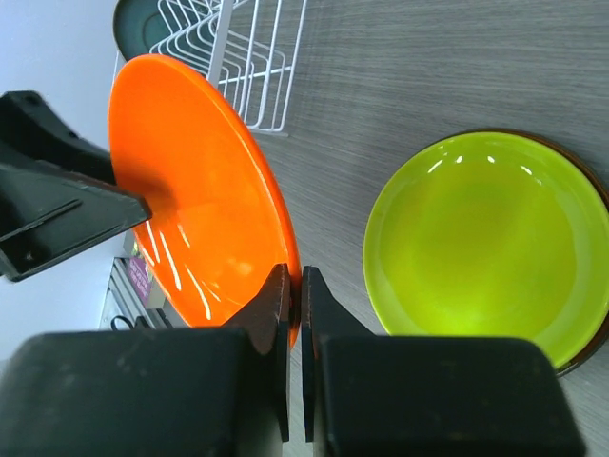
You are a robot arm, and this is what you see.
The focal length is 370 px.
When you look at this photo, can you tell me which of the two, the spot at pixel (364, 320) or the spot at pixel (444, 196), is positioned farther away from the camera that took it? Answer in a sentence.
Measured from the camera, the farther of the spot at pixel (364, 320) and the spot at pixel (444, 196) is the spot at pixel (364, 320).
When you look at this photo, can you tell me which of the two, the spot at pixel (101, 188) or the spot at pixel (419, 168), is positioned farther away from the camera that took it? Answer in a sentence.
Measured from the camera, the farther of the spot at pixel (101, 188) and the spot at pixel (419, 168) is the spot at pixel (419, 168).
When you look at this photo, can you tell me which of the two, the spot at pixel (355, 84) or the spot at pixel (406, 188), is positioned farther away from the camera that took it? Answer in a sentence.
Measured from the camera, the farther of the spot at pixel (355, 84) and the spot at pixel (406, 188) is the spot at pixel (355, 84).
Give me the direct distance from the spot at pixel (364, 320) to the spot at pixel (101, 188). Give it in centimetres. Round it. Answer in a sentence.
The spot at pixel (364, 320) and the spot at pixel (101, 188) are 21 centimeters apart.
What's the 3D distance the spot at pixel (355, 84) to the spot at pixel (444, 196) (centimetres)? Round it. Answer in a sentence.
The distance from the spot at pixel (355, 84) to the spot at pixel (444, 196) is 15 centimeters.
